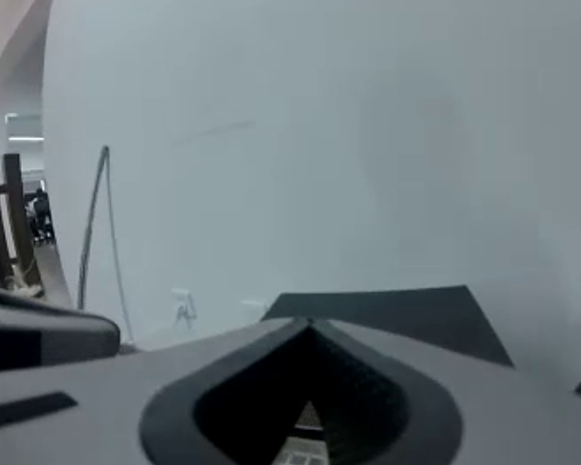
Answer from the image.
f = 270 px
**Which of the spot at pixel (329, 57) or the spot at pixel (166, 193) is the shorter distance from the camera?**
The spot at pixel (329, 57)

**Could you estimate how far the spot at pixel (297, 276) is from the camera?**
26.3 inches

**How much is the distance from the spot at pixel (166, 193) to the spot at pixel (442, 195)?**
29.9 inches

